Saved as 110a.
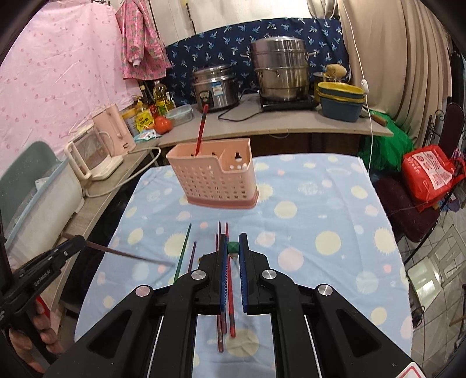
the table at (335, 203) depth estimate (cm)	37
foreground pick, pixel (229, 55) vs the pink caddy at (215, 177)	pink caddy at (215, 177)
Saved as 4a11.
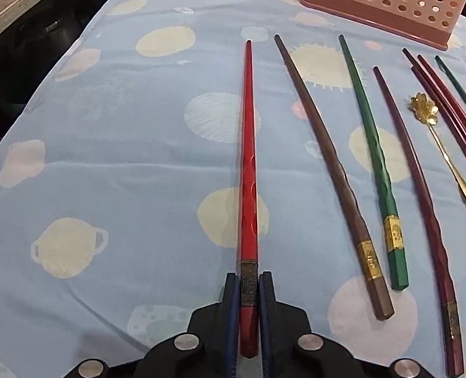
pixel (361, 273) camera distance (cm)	14
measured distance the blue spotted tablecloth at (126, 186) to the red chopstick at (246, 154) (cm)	7
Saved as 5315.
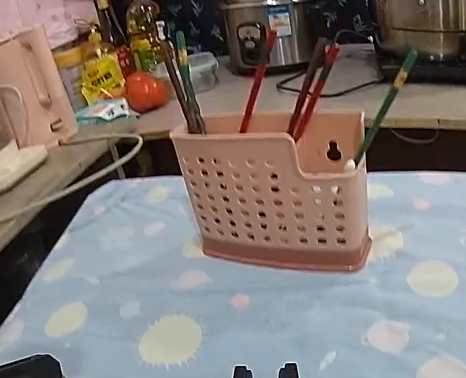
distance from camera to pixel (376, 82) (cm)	88
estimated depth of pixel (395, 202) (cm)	51
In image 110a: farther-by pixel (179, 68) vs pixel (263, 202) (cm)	58
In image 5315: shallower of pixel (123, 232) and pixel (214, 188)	pixel (214, 188)
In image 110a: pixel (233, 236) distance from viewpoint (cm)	37
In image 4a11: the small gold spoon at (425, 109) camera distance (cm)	21
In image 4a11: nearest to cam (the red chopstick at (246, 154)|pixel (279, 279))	pixel (279, 279)
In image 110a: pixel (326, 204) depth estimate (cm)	38
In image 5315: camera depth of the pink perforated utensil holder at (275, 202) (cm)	42
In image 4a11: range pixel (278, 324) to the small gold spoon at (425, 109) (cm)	21
